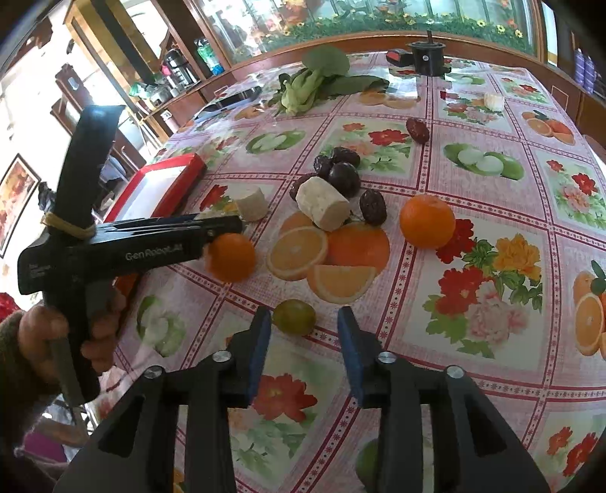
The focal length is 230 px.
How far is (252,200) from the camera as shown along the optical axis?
0.611 ft

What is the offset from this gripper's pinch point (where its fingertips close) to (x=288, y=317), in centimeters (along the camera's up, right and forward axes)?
(-0.1, -0.8, 0.2)

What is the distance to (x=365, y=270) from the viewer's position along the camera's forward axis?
0.480 feet

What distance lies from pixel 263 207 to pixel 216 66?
1525 millimetres

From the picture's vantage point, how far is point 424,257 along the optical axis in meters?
0.136

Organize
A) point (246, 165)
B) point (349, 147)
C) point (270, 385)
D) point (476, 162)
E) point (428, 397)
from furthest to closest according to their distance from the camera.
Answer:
1. point (246, 165)
2. point (349, 147)
3. point (476, 162)
4. point (270, 385)
5. point (428, 397)

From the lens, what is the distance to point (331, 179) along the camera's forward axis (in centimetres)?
17.3

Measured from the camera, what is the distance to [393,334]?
120mm

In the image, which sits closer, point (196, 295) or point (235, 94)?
point (196, 295)

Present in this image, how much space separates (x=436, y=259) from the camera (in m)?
0.132

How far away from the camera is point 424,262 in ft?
0.441

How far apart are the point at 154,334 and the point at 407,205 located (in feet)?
0.765

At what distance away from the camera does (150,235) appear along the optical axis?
0.103 meters

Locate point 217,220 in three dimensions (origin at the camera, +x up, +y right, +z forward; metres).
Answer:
(0.025, -0.065, 0.171)

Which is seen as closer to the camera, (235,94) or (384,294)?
(384,294)

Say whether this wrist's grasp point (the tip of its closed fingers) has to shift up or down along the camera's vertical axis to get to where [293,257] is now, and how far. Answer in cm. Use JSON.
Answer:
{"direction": "up", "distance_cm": 3.3}

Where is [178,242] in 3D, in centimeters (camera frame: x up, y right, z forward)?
(0.6, -6.7, 11.5)

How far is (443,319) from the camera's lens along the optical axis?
11.3 cm

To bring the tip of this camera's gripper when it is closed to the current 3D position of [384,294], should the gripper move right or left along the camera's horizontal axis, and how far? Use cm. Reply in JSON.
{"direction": "right", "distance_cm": 4.9}

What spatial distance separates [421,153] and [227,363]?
0.715ft

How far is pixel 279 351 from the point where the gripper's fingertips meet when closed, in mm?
31

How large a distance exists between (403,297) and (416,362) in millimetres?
40

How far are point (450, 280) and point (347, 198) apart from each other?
0.100m

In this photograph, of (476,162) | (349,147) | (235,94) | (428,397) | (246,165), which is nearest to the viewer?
(428,397)

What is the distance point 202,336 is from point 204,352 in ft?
0.043

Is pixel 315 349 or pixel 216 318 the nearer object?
pixel 315 349

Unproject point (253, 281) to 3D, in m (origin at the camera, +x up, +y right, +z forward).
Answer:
(-0.022, -0.035, 0.171)
